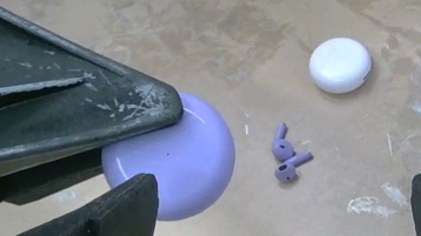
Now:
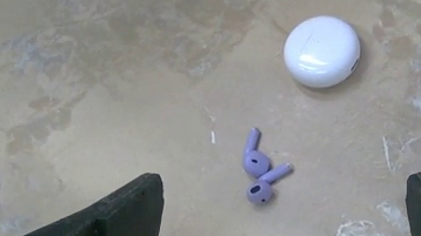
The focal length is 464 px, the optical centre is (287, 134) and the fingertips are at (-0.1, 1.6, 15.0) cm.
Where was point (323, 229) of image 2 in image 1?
[337, 202]
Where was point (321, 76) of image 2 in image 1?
[338, 84]
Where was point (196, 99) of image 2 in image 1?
[233, 99]
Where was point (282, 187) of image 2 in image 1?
[304, 169]
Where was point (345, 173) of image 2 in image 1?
[356, 160]
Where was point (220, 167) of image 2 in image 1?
[252, 153]
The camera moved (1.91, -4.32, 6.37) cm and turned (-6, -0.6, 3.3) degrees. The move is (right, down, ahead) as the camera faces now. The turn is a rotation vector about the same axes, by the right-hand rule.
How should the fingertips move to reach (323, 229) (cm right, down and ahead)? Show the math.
In image 1: (337, 202)
Lens distortion: small
Corrected for the turn = (337, 202) rotated by (6, 0.6, -3.3) degrees = (344, 150)
Disparity in y = 150 - 229 = -79 px
Pixels from centre = 150 - 134 = 16 px
Depth = (focal length * move down - pixels from centre * move ahead) / disparity = (464 * (-4.32) - 16 * 6.37) / (-79) = (-2004.48 - 101.92) / (-79) = -2106.4 / (-79) = 26.7 cm
Right of the camera = (x - centre x) * depth / focal length = (323 - 287) * 26.7 / 464 = 2.1 cm
Down from the camera = (y - centre y) * depth / focal length = (229 - 134) * 26.7 / 464 = 5.5 cm
From the fingertips = (right, down, depth) - fingertips = (2.1, 5.5, 26.7) - (-0.1, 1.6, 15.0) = (2.2, 3.9, 11.7) cm
Between the fingers? no
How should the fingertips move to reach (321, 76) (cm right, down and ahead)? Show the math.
In image 1: (338, 84)
Lens distortion: small
Corrected for the turn = (338, 84) rotated by (6, 0.6, -3.3) degrees = (339, 31)
Disparity in y = 31 - 76 = -45 px
Pixels from centre = 31 - 134 = -103 px
Depth = (focal length * move down - pixels from centre * move ahead) / disparity = (464 * (-4.32) - (-103) * 6.37) / (-45) = (-2004.48 - (-656.11)) / (-45) = -1348.37 / (-45) = 30.0 cm
Right of the camera = (x - centre x) * depth / focal length = (321 - 287) * 30.0 / 464 = 2.2 cm
Down from the camera = (y - centre y) * depth / focal length = (76 - 134) * 30.0 / 464 = -3.8 cm
From the fingertips = (right, down, depth) - fingertips = (2.2, -3.8, 30.0) - (-0.1, 1.6, 15.0) = (2.3, -5.4, 15.0) cm
Between the fingers? no
